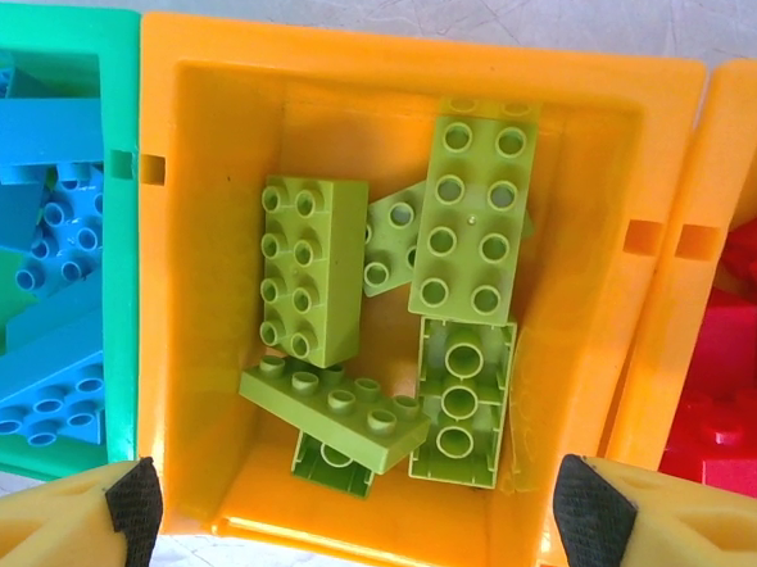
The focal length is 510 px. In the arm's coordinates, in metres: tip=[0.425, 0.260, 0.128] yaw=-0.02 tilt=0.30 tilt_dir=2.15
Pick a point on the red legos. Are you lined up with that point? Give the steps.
Red legos: pixel (726, 358)
Spot straight below the gripper: (402, 329)
Error right in the picture ≈ 0.097 m
Error up in the picture ≈ 0.005 m (measured in the arm's xy plane; from this camera angle, the point appears below the landing spot)
Picture right, in the arm's axes = (cos(yaw), sin(yaw)) = (cos(-0.02), sin(-0.02)) = (1.000, -0.020)
Picture up, in the arm's axes = (-sin(yaw), cos(yaw)) = (0.020, 1.000)
Move = error right * picture right + error up * picture up = 0.097 * (1.000, -0.020) + 0.005 * (0.020, 1.000) = (0.097, 0.003) m
Goal = tip + move = (0.425, 0.260) + (0.097, 0.003) = (0.522, 0.263) m
Length of the move = sqrt(0.097^2 + 0.003^2) = 0.097 m
Lined up (within 0.02 m)? 0.097 >= 0.02, so no
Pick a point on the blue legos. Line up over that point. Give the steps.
Blue legos: pixel (32, 127)
Spot straight below the gripper: (402, 329)
Error right in the picture ≈ -0.108 m
Error up in the picture ≈ 0.073 m
Picture right, in the arm's axes = (cos(yaw), sin(yaw)) = (cos(-0.02), sin(-0.02)) = (1.000, -0.020)
Picture up, in the arm's axes = (-sin(yaw), cos(yaw)) = (0.020, 1.000)
Move = error right * picture right + error up * picture up = -0.108 * (1.000, -0.020) + 0.073 * (0.020, 1.000) = (-0.107, 0.075) m
Goal = tip + move = (0.425, 0.260) + (-0.107, 0.075) = (0.318, 0.335) m
Length of the move = sqrt((-0.107)^2 + 0.075^2) = 0.131 m
Lined up to begin with (within 0.02 m)? 0.131 >= 0.02, so no
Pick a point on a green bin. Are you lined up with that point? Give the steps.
Green bin: pixel (32, 25)
Spot straight below the gripper: (402, 329)
Error right in the picture ≈ -0.084 m
Error up in the picture ≈ 0.093 m
Picture right, in the arm's axes = (cos(yaw), sin(yaw)) = (cos(-0.02), sin(-0.02)) = (1.000, -0.020)
Picture up, in the arm's axes = (-sin(yaw), cos(yaw)) = (0.020, 1.000)
Move = error right * picture right + error up * picture up = -0.084 * (1.000, -0.020) + 0.093 * (0.020, 1.000) = (-0.082, 0.095) m
Goal = tip + move = (0.425, 0.260) + (-0.082, 0.095) = (0.343, 0.355) m
Length of the move = sqrt((-0.082)^2 + 0.095^2) = 0.125 m
Lined up (within 0.02 m)? 0.125 >= 0.02, so no
